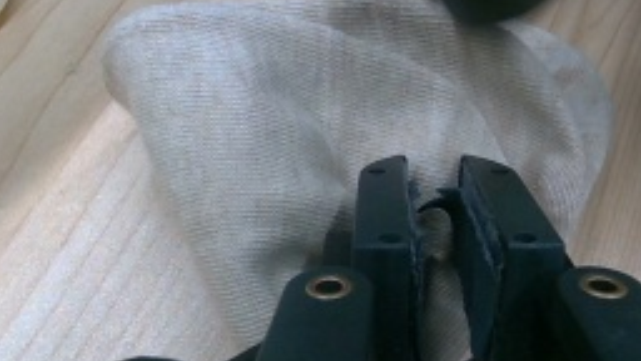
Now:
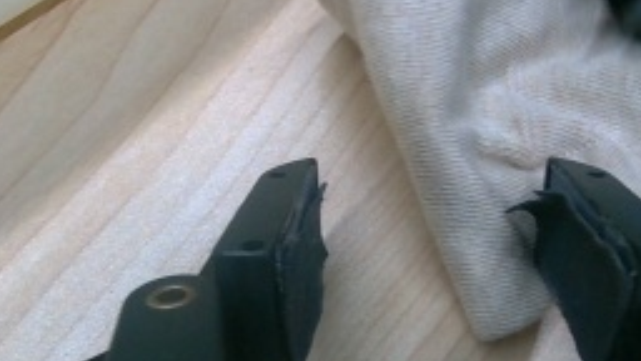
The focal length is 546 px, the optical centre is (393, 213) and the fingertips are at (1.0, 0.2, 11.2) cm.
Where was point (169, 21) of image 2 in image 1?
out of view
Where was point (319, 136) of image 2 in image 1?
[137, 258]
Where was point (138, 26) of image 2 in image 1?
out of view
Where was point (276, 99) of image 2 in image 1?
[90, 222]
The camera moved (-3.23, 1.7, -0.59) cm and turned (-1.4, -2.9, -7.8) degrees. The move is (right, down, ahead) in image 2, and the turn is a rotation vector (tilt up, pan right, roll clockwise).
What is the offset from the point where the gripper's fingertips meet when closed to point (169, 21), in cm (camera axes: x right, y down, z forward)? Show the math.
Same point in image 1: out of view, so can't triangulate
Estimated depth ≈ 13.4 cm
Right of the camera = (x - centre x) × depth / focal length = (169 - 393) × 13.4 / 546 = -5.5 cm
Down from the camera = (y - centre y) × depth / focal length = (21 - 213) × 13.4 / 546 = -4.7 cm
Offset = (right, down, depth) - fingertips = (-5.5, -4.7, 13.4) - (1.0, 0.2, 11.2) = (-6.5, -4.9, 2.2) cm
Would closing now pinch that exact spot? no
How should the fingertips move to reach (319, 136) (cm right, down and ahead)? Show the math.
Same point in image 1: (137, 258)
Lens distortion: small
Without the rotation = (137, 258) rotated by (1.4, 2.9, 7.8) degrees = (167, 211)
Parallax in x = 167 - 319 = -152 px
Pixels from centre = 167 - 393 = -226 px
Depth = (focal length × move right - pixels from centre × move ahead) / parallax = (546 × (-3.23) - (-226) × (-0.59)) / (-152) = (-1763.58 - 133.34) / (-152) = -1896.92 / (-152) = 12.5 cm
Right of the camera = (x - centre x) × depth / focal length = (319 - 393) × 12.5 / 546 = -1.7 cm
Down from the camera = (y - centre y) × depth / focal length = (136 - 213) × 12.5 / 546 = -1.8 cm
Offset = (right, down, depth) - fingertips = (-1.7, -1.8, 12.5) - (1.0, 0.2, 11.2) = (-2.7, -2.0, 1.3) cm
Would closing now pinch that exact spot? no
